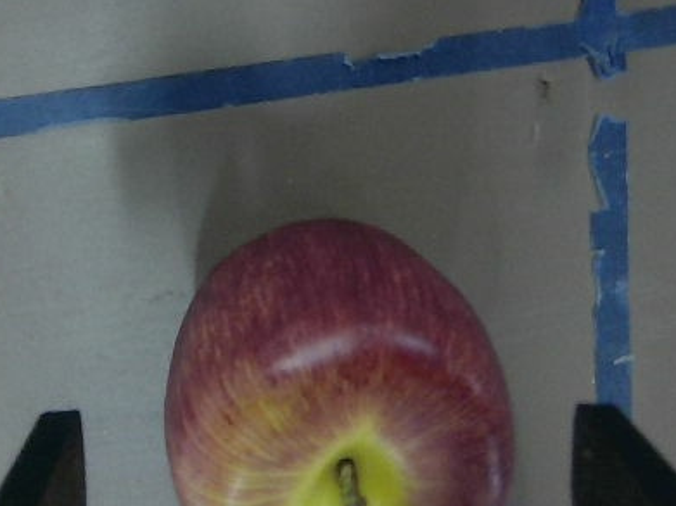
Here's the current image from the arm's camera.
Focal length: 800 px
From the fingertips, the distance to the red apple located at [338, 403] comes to 1.2 cm.
